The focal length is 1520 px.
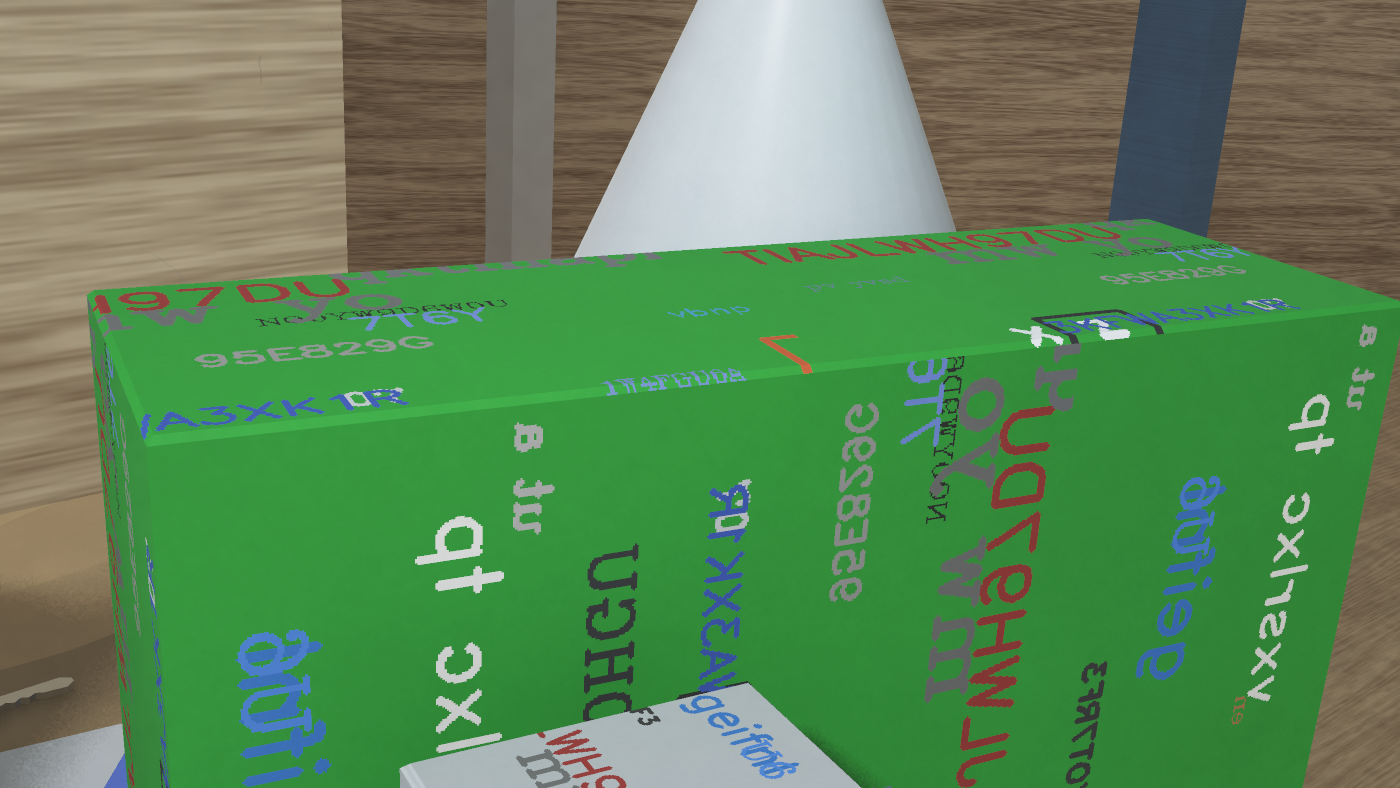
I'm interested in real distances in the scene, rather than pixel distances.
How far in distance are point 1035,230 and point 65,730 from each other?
351mm

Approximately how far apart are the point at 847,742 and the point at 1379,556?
2239 mm

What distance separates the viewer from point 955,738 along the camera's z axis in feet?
0.668

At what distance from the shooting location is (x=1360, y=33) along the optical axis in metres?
3.347

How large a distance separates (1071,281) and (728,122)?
70mm

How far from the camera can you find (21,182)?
70.5 centimetres

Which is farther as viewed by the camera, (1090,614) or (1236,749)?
(1236,749)

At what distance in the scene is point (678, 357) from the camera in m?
0.174

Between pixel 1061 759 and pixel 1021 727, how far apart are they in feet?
0.035

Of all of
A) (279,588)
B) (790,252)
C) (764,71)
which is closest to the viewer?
(279,588)

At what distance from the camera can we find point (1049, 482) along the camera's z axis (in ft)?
0.643

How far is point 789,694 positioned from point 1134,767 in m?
0.065

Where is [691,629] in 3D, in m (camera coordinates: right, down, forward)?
(-0.001, 0.028, 0.178)

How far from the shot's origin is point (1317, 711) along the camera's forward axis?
0.238 m

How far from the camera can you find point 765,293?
0.202 m

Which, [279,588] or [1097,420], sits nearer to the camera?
[279,588]

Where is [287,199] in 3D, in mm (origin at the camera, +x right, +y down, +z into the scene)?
(-215, -101, 793)

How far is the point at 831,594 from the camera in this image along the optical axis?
186mm

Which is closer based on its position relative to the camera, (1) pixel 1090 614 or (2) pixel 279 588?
(2) pixel 279 588

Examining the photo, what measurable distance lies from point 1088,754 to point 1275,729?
3.8 cm

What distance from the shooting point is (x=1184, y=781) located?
229 millimetres

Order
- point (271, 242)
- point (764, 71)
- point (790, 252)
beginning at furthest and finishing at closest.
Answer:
point (271, 242) → point (764, 71) → point (790, 252)

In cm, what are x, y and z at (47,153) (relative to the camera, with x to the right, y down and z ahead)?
(-30.4, -11.2, 70.9)
